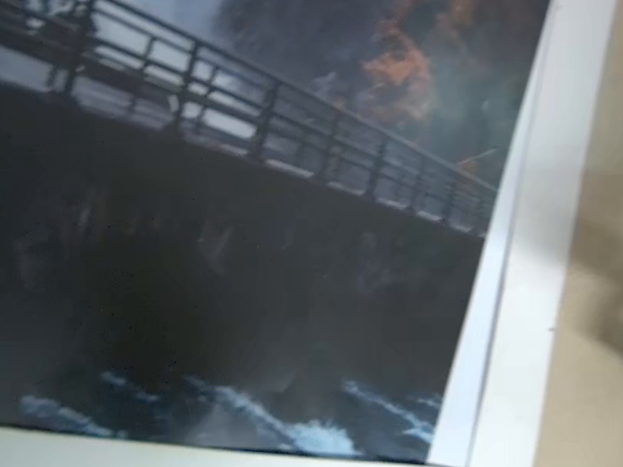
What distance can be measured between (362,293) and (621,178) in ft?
0.356

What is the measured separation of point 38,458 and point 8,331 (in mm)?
29

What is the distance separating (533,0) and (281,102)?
0.302 ft

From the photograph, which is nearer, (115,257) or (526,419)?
(115,257)

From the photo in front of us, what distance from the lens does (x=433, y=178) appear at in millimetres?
157

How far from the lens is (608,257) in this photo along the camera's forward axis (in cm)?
18.1

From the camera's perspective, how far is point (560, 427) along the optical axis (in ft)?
0.575

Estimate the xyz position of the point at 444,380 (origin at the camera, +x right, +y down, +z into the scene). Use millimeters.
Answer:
(41, 43, 157)

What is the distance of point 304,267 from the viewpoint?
0.469 feet

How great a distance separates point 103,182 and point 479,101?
11.2cm

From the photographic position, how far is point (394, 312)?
152 millimetres

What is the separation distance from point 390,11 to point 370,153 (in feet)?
0.128

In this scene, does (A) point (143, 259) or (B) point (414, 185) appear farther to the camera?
(B) point (414, 185)

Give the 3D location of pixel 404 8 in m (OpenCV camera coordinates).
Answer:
(0.027, -0.061, 0.152)

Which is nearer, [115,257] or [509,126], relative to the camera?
[115,257]

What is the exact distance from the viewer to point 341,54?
146mm

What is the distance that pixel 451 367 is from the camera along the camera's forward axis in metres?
0.158

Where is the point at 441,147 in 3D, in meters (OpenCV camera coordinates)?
(0.040, -0.025, 0.157)

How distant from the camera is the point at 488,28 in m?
0.162

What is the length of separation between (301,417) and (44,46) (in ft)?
0.353

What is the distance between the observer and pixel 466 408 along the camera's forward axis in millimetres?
160
